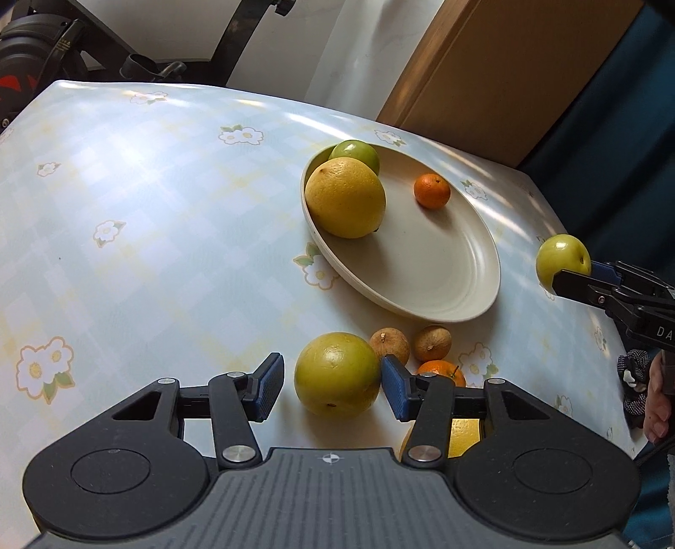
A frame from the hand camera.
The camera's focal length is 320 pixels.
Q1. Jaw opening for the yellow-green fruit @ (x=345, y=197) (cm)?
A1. 5.5 centimetres

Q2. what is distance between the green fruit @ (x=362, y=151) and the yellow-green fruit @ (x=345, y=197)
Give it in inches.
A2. 2.7 inches

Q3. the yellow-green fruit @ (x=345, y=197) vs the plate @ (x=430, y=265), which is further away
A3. the plate

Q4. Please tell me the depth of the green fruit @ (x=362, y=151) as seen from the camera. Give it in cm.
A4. 24.7 centimetres

